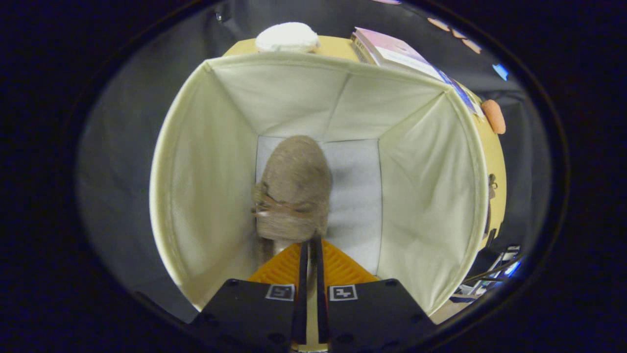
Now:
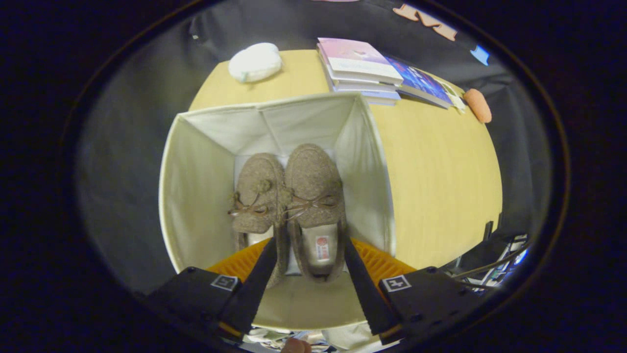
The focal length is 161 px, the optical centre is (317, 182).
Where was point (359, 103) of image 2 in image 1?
[449, 95]
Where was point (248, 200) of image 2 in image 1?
[283, 194]
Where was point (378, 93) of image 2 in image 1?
hidden
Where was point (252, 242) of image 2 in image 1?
[278, 250]
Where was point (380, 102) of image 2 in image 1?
hidden
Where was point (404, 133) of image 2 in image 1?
hidden
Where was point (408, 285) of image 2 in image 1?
on the gripper
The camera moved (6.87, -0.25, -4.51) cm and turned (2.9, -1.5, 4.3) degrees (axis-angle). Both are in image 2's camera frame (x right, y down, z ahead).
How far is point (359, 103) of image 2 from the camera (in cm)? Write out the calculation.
Match in image 1: (449, 95)
Lens distortion: too large to triangulate
Estimated depth: about 12.7 cm
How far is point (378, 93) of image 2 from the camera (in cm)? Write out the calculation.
Match in image 1: hidden, so can't triangulate
Estimated depth: about 28.5 cm
